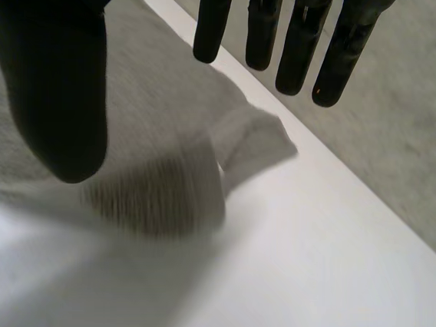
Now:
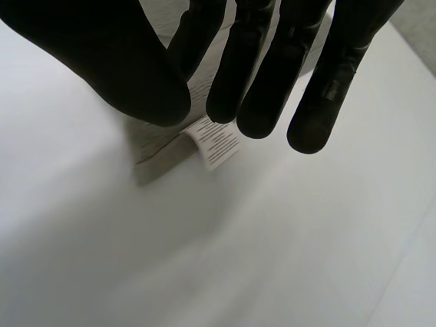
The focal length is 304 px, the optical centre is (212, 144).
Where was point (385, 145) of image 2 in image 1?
[344, 266]
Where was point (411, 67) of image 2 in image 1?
[342, 174]
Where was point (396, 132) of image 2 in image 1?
[349, 248]
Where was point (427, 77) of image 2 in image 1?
[358, 183]
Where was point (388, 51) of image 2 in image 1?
[318, 160]
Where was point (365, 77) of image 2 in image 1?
[305, 189]
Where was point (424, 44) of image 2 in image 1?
[347, 152]
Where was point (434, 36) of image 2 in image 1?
[354, 145]
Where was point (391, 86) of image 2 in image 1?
[331, 196]
